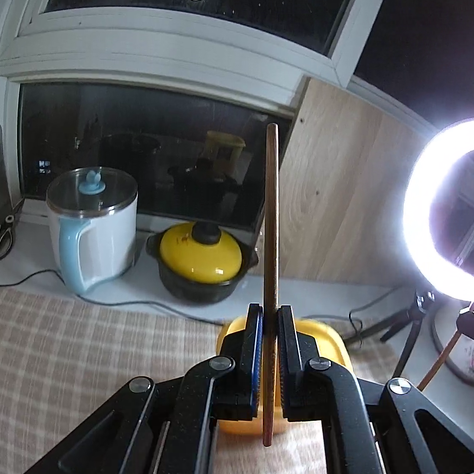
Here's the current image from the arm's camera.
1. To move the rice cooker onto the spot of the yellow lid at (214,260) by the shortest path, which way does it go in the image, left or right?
right
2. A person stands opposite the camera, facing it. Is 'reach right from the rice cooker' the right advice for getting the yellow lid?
no
